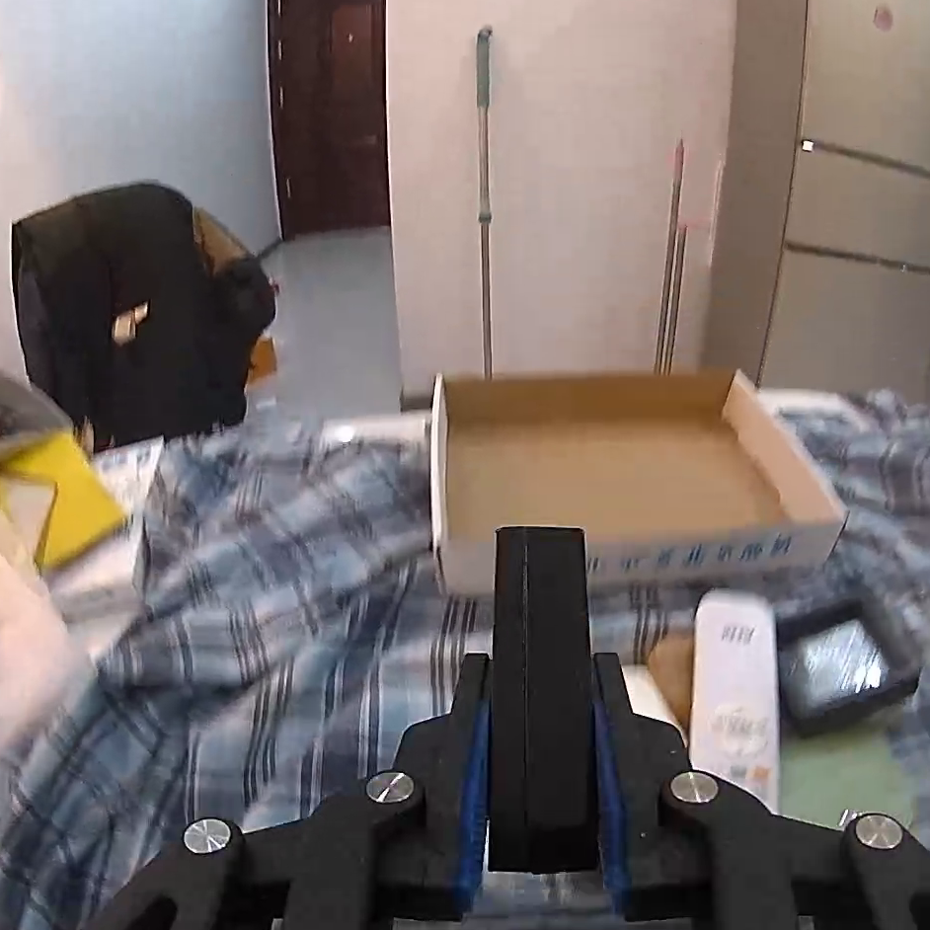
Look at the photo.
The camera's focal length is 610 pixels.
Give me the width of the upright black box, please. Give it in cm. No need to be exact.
Maybe 2 centimeters.
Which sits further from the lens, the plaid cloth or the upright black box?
The plaid cloth is farther.
